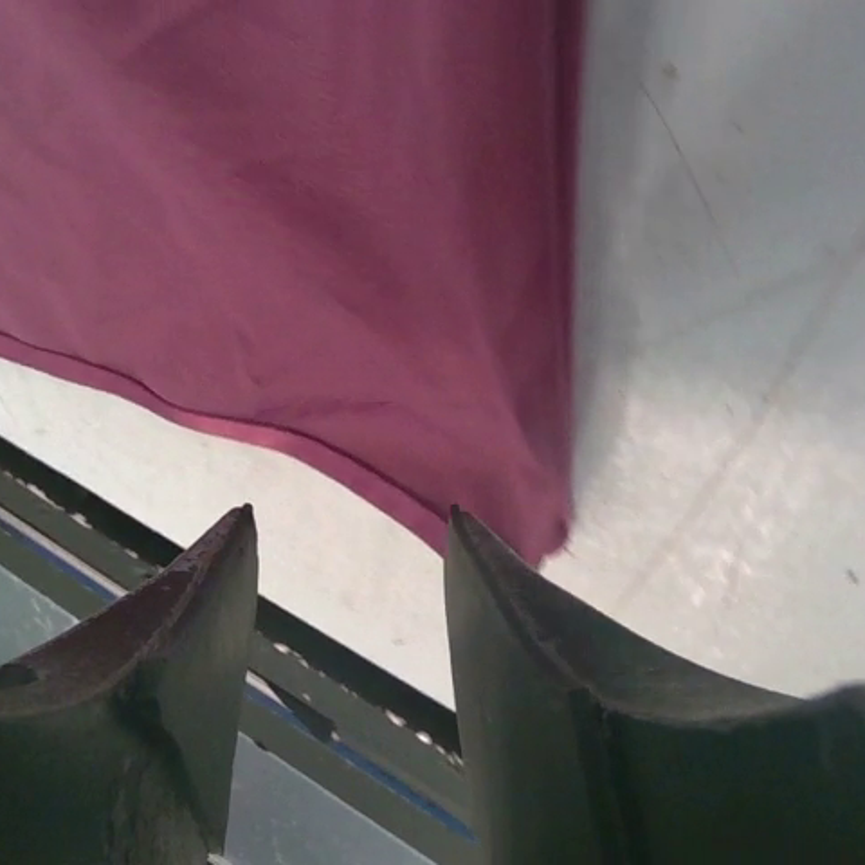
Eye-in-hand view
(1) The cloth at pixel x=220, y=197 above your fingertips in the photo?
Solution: yes
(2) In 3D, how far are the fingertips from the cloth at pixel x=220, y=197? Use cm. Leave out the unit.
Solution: 8
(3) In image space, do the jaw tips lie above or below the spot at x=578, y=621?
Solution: above
